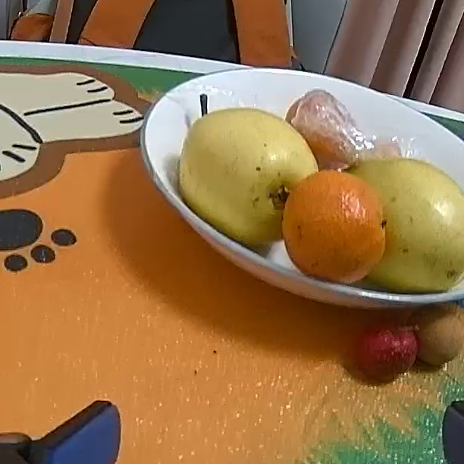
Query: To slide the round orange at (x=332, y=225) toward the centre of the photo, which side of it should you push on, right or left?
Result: Right
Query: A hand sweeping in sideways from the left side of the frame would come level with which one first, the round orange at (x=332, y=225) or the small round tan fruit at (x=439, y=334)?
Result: The round orange
